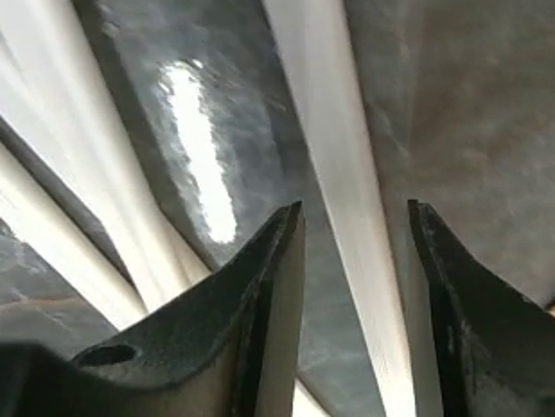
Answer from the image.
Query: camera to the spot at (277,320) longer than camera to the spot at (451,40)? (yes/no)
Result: no
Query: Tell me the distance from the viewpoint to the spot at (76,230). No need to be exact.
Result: The spot at (76,230) sits about 165 millimetres away.
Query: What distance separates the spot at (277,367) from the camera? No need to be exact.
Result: The spot at (277,367) sits about 106 millimetres away.
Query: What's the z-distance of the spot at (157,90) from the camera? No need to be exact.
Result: 134 millimetres, roughly.
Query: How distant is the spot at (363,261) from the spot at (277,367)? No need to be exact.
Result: It's about 80 millimetres.
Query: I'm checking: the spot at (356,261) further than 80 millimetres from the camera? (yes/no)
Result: yes
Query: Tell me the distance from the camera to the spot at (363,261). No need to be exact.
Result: That's 182 millimetres.
